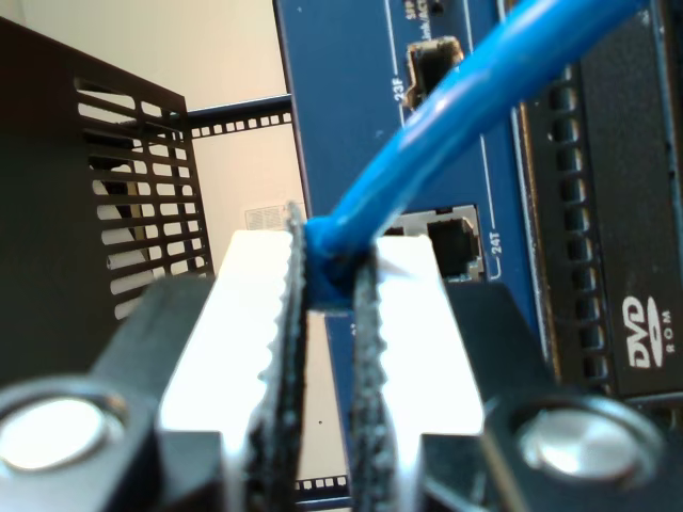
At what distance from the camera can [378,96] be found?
14.0cm

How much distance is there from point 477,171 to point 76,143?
0.300 meters

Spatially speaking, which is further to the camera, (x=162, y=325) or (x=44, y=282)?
(x=44, y=282)

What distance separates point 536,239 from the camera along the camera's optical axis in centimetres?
13.2

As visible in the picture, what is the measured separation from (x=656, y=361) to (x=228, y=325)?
9.2 centimetres

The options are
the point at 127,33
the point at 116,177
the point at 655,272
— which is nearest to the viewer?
the point at 655,272

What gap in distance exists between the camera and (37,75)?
13.59 inches

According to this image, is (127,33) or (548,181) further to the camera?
(127,33)

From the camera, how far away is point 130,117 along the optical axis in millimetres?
476

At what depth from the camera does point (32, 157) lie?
0.324 metres

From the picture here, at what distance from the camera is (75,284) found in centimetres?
34.3

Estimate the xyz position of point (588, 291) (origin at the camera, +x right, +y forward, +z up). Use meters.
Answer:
(0.048, 0.131, -0.008)

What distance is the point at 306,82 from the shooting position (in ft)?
0.459

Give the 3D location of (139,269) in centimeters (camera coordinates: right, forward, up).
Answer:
(-13.7, 42.7, -1.0)

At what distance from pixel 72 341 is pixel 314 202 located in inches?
9.29

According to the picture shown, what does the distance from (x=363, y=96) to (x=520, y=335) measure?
7.4 cm

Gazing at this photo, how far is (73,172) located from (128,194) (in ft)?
0.232

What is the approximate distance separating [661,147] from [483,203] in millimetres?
35

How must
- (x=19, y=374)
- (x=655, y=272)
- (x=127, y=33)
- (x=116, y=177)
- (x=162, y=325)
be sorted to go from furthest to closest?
(x=127, y=33) → (x=116, y=177) → (x=19, y=374) → (x=655, y=272) → (x=162, y=325)

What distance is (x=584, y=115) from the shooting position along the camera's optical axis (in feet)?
0.421

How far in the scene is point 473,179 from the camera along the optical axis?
0.454 feet

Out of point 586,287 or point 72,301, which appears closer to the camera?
point 586,287

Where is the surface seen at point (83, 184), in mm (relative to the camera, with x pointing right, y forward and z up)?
(-151, 373, 40)
